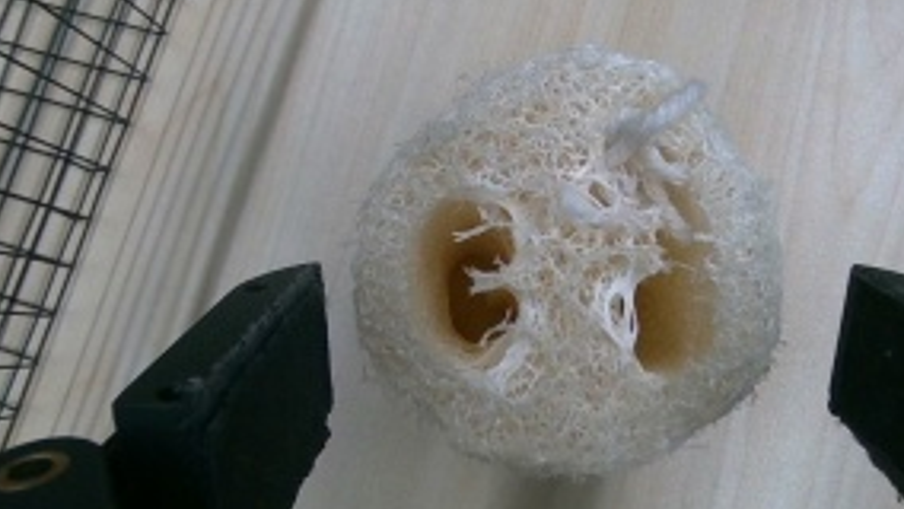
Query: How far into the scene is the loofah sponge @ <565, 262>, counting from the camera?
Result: 0.09 m
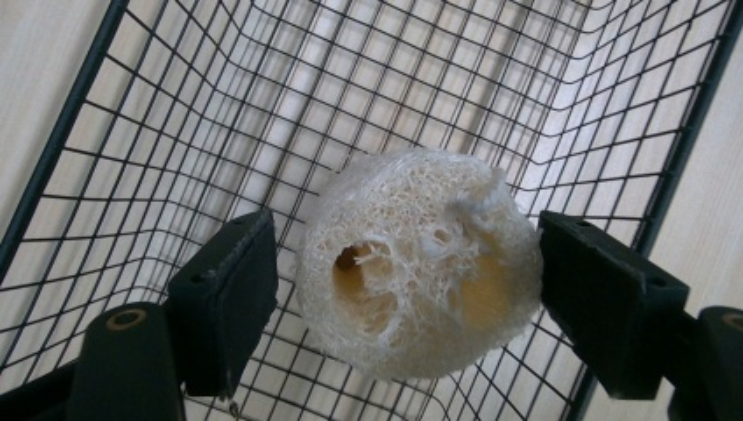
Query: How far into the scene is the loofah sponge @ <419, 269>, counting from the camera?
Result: 0.09 m
